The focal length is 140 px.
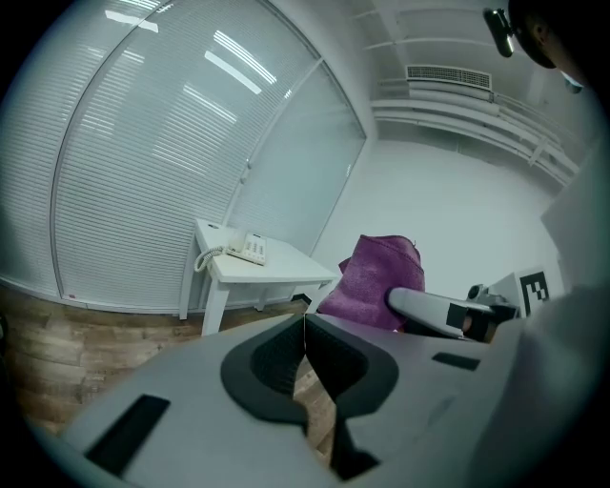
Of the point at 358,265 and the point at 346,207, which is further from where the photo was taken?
the point at 346,207

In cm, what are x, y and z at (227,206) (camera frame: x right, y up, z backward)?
(-51.5, 23.8, -84.3)

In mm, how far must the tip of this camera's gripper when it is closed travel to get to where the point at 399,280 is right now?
92

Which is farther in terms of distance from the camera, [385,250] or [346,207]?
[346,207]

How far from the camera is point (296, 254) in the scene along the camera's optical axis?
1112 millimetres

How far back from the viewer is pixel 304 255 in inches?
47.00

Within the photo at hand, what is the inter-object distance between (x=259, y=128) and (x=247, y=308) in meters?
1.698

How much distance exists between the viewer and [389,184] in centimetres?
140.0

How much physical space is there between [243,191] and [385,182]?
1.445 metres

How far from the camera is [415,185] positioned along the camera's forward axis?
1.255m

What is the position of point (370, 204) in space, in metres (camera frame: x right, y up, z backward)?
(0.684, 0.425, -1.470)

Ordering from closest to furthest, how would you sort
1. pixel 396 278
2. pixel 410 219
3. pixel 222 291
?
pixel 396 278 < pixel 222 291 < pixel 410 219

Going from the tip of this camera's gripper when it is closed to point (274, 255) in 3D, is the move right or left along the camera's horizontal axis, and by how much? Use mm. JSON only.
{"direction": "left", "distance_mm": 191}

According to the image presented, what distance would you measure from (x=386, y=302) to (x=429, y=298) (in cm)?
4.2

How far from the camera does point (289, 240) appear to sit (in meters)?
1.370

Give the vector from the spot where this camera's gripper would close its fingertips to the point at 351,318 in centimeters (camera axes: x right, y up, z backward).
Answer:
(3.7, -2.4, -2.5)

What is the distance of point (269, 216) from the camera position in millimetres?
1106

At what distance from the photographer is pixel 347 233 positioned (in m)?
1.535

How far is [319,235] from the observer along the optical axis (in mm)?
1678

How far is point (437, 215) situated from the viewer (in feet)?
3.651

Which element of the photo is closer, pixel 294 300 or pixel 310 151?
pixel 310 151

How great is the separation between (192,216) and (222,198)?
0.705 ft

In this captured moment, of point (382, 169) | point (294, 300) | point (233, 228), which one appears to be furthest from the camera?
point (294, 300)

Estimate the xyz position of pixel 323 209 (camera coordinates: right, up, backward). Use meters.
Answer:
(0.172, 0.365, -1.506)

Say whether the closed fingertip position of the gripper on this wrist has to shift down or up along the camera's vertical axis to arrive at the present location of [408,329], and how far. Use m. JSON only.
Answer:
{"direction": "down", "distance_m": 0.045}

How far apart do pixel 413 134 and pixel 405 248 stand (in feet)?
7.085

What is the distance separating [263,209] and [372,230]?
3.510 feet
